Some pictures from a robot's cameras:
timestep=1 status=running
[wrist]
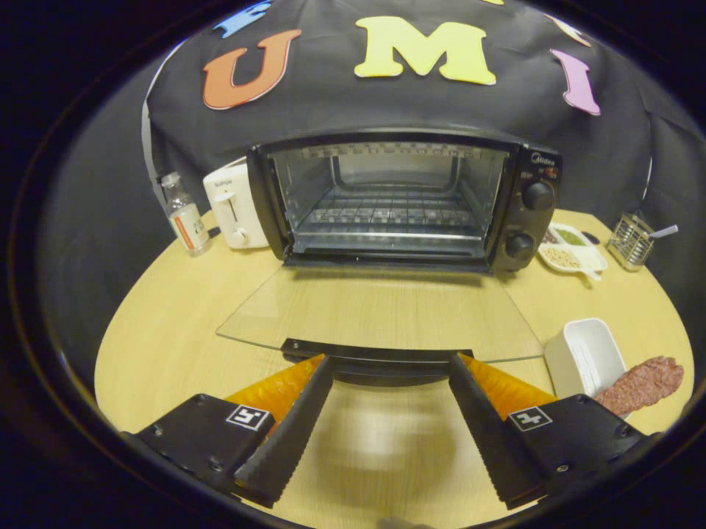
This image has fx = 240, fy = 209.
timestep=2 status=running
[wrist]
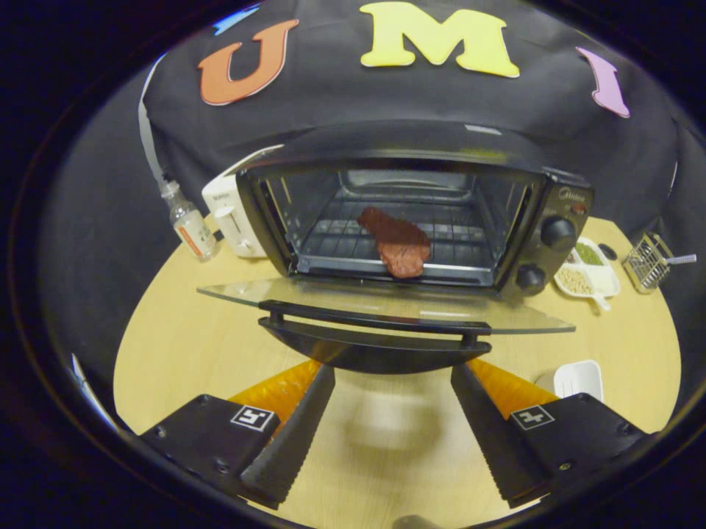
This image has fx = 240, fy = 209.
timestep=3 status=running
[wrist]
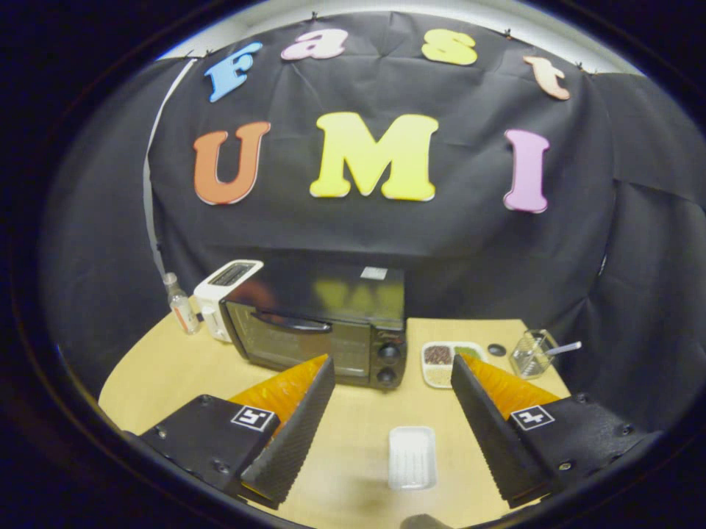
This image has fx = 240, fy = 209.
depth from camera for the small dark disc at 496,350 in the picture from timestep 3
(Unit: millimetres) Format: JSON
{"answer_mm": 482}
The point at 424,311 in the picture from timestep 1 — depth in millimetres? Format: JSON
{"answer_mm": 261}
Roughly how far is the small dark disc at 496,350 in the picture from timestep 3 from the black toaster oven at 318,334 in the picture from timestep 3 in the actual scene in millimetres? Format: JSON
{"answer_mm": 445}
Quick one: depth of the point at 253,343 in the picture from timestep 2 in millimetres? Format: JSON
{"answer_mm": 284}
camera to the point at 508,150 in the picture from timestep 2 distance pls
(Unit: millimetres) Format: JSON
{"answer_mm": 172}
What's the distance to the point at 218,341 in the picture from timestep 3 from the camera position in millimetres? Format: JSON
{"answer_mm": 542}
